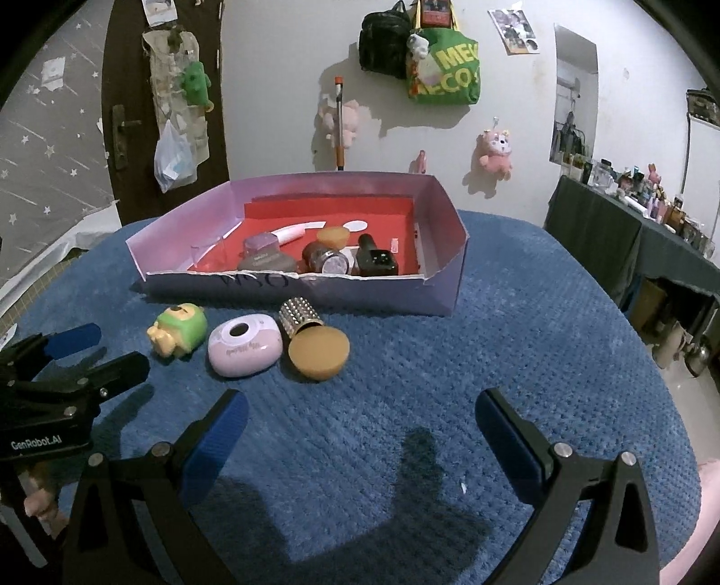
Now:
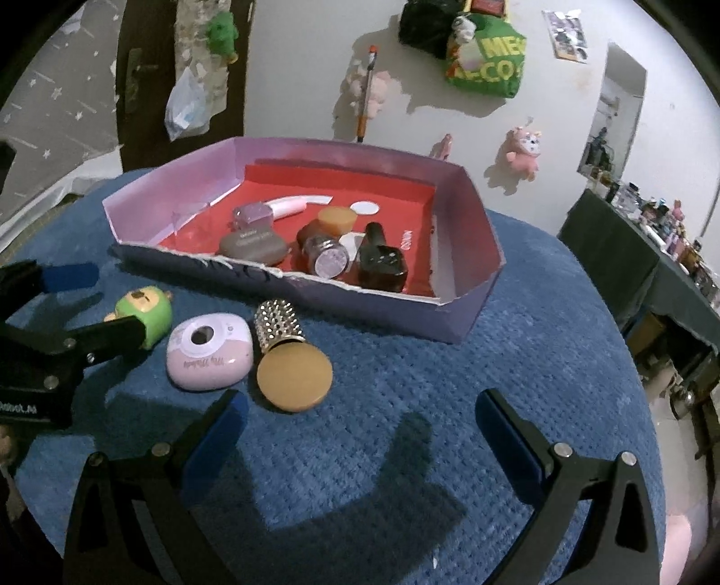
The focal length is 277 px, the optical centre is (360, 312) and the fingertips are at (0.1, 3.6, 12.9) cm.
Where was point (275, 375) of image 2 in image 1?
[304, 350]
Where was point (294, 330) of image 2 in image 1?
[314, 316]
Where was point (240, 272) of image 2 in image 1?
[263, 281]
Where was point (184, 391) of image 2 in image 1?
[225, 380]
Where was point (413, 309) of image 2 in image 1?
[406, 289]
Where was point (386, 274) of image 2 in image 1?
[381, 269]
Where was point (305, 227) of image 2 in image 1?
[307, 246]
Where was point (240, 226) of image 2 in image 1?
[251, 254]
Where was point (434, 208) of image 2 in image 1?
[415, 216]
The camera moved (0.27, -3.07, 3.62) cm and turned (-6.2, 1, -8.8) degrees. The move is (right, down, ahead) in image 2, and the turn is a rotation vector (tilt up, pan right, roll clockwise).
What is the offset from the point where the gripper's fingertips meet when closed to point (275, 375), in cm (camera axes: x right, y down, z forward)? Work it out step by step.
Same point in image 1: (304, 350)
Lens distortion: small
Corrected for the turn = (304, 350) rotated by (6.2, -1, 8.8) degrees = (297, 311)
Parallax in y = 311 - 375 = -64 px
Pixels from centre = 311 - 312 = -1 px
Depth = (focal length * move down - pixels from centre * move ahead) / parallax = (277 * (-3.07) - (-1) * 3.62) / (-64) = (-850.39 - (-3.62)) / (-64) = -846.77 / (-64) = 13.2 cm
Right of the camera: about -4.3 cm
Down from the camera: about 3.2 cm
From the fingertips = (right, down, depth) - fingertips = (-4.3, 3.2, 13.2) - (0.1, 3.6, 12.9) = (-4.4, -0.4, 0.3) cm
Would closing now pinch that exact spot? maybe
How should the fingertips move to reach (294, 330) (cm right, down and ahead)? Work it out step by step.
Same point in image 1: (314, 316)
Lens distortion: small
Corrected for the turn = (314, 316) rotated by (6.2, -1, 8.8) degrees = (311, 278)
Parallax in y = 278 - 330 = -52 px
Pixels from centre = 278 - 312 = -34 px
Depth = (focal length * move down - pixels from centre * move ahead) / parallax = (277 * (-3.07) - (-34) * 3.62) / (-52) = (-850.39 - (-123.08)) / (-52) = -727.31 / (-52) = 14.0 cm
Right of the camera = (x - centre x) * depth / focal length = (294 - 360) * 14.0 / 277 = -3.3 cm
Down from the camera = (y - centre y) * depth / focal length = (330 - 312) * 14.0 / 277 = 0.9 cm
From the fingertips = (right, down, depth) - fingertips = (-3.3, 0.9, 14.0) - (0.1, 3.6, 12.9) = (-3.4, -2.7, 1.1) cm
Would closing now pinch that exact spot? no
